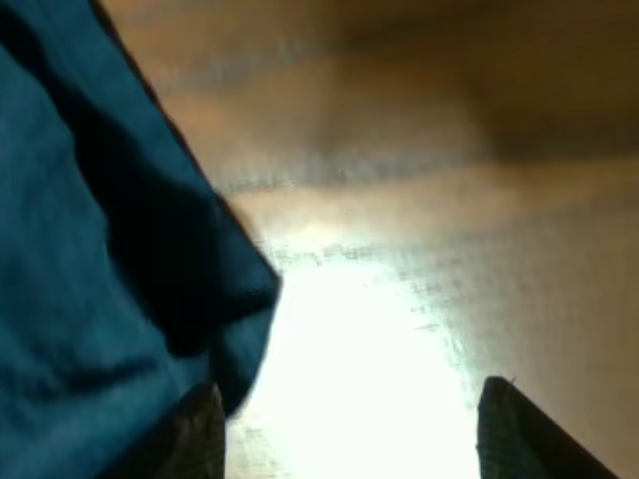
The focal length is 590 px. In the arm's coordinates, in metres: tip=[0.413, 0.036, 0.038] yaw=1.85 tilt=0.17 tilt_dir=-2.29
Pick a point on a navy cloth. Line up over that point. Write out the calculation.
Navy cloth: pixel (26, 281)
Spot straight below the gripper: (366, 299)
Error right in the picture ~ -0.089 m
Error up in the picture ~ -0.001 m
Picture right, in the arm's axes = (cos(yaw), sin(yaw)) = (cos(1.85), sin(1.85)) = (-0.276, 0.961)
Picture up, in the arm's axes = (-sin(yaw), cos(yaw)) = (-0.961, -0.276)
Move = error right * picture right + error up * picture up = -0.089 * (-0.276, 0.961) + (-0.001) * (-0.961, -0.276) = (0.026, -0.085) m
Target = tip + move = (0.413, 0.036) + (0.026, -0.085) = (0.439, -0.049) m
Distance to move = sqrt(0.026**2 + (-0.085)**2) = 0.089 m
Lined up already (within 0.02 m)? 0.089 >= 0.02, so no
